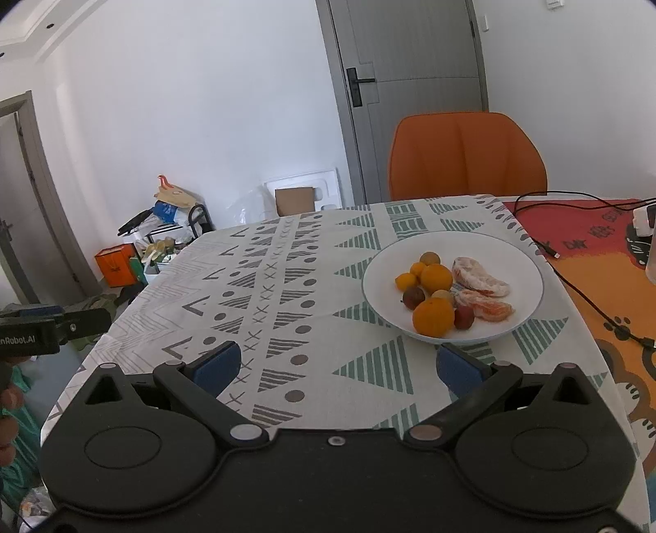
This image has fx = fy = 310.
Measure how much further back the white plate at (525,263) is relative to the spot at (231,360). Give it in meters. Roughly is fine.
roughly 0.2 m
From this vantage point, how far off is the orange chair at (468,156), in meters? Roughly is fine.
roughly 0.8 m
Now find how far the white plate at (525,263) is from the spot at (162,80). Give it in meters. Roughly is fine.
roughly 2.2 m
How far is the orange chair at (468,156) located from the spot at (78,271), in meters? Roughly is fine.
roughly 3.0 m
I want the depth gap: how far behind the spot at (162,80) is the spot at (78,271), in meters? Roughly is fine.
roughly 0.6 m
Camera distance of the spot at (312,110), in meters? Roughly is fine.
roughly 1.6 m
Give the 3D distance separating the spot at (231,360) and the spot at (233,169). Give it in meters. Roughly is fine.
roughly 1.9 m
